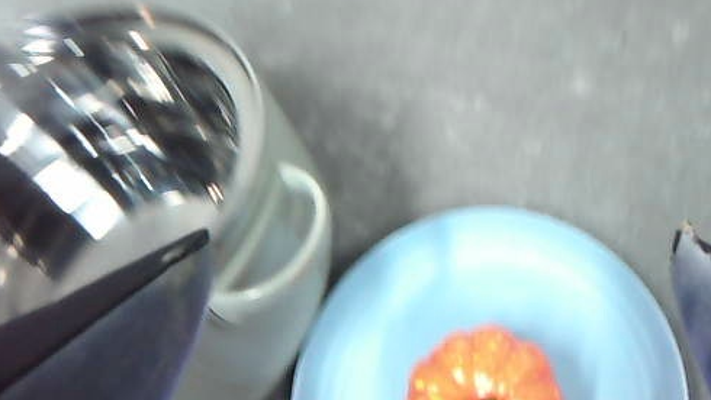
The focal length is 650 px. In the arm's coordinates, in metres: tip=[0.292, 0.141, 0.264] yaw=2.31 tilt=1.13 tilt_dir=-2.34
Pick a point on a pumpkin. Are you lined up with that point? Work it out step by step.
Pumpkin: pixel (494, 377)
Spot straight below the gripper: below the image
Offset right in the image ≈ 0.003 m
Offset up in the image ≈ 0.047 m
Image right, in the arm's axes = (cos(yaw), sin(yaw)) = (cos(2.31), sin(2.31)) = (-0.674, 0.739)
Image up, in the arm's axes = (-sin(yaw), cos(yaw)) = (-0.739, -0.674)
Move = offset right × image right + offset up × image up = 0.003 × (-0.674, 0.739) + 0.047 × (-0.739, -0.674) = (-0.037, -0.029) m
Goal = tip + move = (0.292, 0.141) + (-0.037, -0.029) = (0.255, 0.112) m
Length of the move = √((-0.037)² + (-0.029)²) = 0.047 m
Lined up (within 0.02 m)? 0.047 ≥ 0.02, so no
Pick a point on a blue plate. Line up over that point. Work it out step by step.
Blue plate: pixel (523, 271)
Spot straight below the gripper: below the image
Offset right in the image ≈ 0.021 m
Offset up in the image ≈ 0.127 m
Image right, in the arm's axes = (cos(yaw), sin(yaw)) = (cos(2.31), sin(2.31)) = (-0.674, 0.739)
Image up, in the arm's axes = (-sin(yaw), cos(yaw)) = (-0.739, -0.674)
Move = offset right × image right + offset up × image up = 0.021 × (-0.674, 0.739) + 0.127 × (-0.739, -0.674) = (-0.108, -0.070) m
Goal = tip + move = (0.292, 0.141) + (-0.108, -0.070) = (0.184, 0.071) m
Length of the move = √((-0.108)² + (-0.070)²) = 0.129 m
Lined up before moving (within 0.02 m)? 0.129 ≥ 0.02, so no
